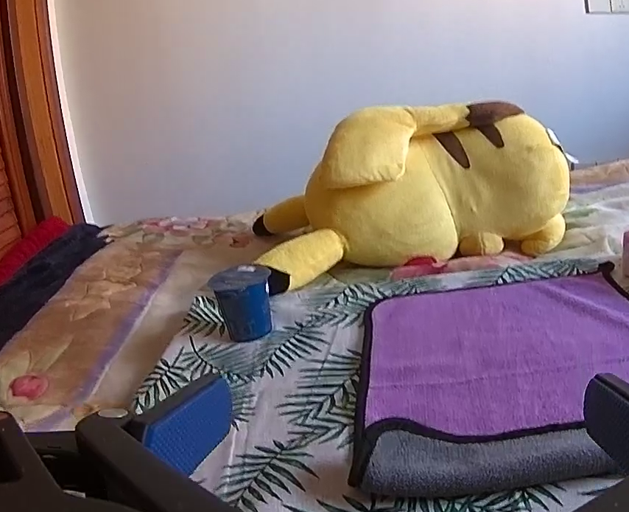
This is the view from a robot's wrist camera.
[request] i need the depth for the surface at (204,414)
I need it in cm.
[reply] 12.6 cm
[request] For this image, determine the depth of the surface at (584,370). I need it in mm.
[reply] 401 mm
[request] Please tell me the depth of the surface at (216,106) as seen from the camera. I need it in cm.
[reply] 172.5 cm
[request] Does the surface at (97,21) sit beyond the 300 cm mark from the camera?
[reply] No
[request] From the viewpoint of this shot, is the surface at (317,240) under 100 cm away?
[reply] Yes
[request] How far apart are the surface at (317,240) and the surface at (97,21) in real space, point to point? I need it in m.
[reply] 1.455 m
